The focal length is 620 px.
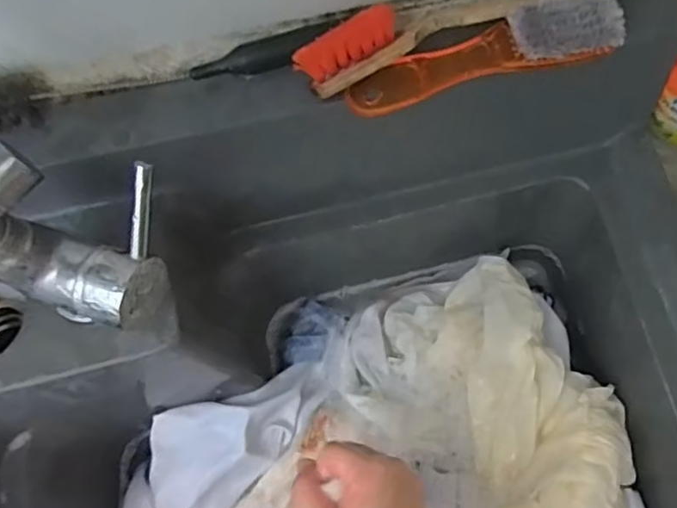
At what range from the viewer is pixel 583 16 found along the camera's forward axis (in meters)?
0.40

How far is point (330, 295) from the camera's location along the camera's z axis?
0.64 meters

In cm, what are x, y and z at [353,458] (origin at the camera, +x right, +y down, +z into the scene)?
(1.2, 14.3, 43.3)

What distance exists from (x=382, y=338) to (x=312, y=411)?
0.10 metres

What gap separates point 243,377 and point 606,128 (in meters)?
0.39

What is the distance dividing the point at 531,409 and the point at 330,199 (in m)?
0.26

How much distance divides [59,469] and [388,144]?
43.3 cm

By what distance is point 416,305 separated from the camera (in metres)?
0.62

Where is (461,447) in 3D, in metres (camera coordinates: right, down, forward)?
(0.116, 0.183, 0.569)

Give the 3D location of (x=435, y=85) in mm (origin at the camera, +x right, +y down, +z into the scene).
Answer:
(66, -113, 418)

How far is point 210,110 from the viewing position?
17.32 inches

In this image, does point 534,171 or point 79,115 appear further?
point 534,171

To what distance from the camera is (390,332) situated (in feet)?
2.01

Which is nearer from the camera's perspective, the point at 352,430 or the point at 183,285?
the point at 183,285

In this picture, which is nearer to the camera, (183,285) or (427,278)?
(183,285)

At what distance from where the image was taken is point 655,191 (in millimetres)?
502

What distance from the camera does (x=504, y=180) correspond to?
0.54 meters

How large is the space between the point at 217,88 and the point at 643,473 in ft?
1.57

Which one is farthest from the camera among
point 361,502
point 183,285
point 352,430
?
point 352,430

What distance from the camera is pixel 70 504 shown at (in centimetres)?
63.0

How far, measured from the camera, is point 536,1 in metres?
0.40

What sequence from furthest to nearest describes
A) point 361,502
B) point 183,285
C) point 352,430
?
point 352,430
point 183,285
point 361,502

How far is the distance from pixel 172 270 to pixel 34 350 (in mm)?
104
